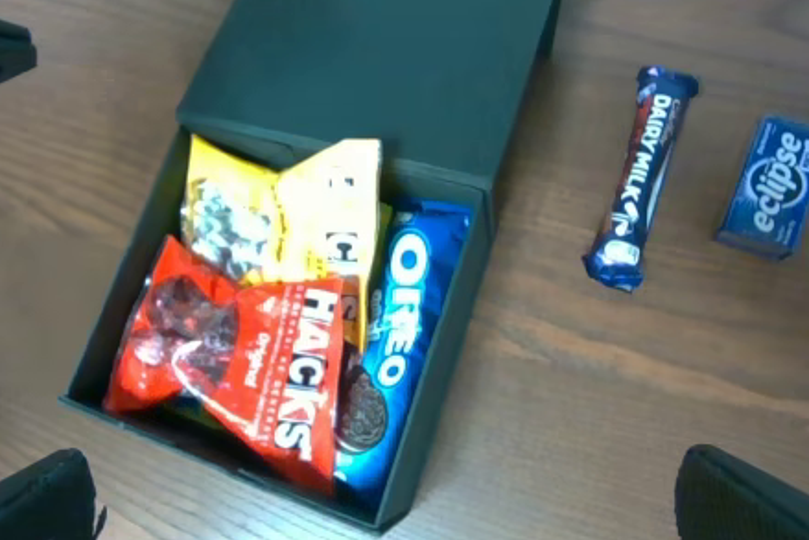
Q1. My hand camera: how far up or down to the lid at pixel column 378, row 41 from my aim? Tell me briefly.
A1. You need 50 mm up.

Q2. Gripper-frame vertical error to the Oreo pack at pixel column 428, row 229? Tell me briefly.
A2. Go 45 mm down.

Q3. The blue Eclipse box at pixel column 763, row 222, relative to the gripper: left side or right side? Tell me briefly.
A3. That's right.

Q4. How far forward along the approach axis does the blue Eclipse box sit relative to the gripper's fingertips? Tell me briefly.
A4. Roughly 246 mm.

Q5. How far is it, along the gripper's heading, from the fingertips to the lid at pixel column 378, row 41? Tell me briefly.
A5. Around 307 mm to go.

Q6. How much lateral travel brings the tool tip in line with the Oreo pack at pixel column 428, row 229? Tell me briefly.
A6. Close to 28 mm right.

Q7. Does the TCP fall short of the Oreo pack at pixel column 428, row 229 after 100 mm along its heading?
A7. Yes.

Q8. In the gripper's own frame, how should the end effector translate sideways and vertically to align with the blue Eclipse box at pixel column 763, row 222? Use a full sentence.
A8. It's 216 mm right and 40 mm down in the gripper's frame.

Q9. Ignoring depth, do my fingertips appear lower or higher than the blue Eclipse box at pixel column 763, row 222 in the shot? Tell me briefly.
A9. In the shot, the fingertips appear lower than the blue Eclipse box at pixel column 763, row 222.

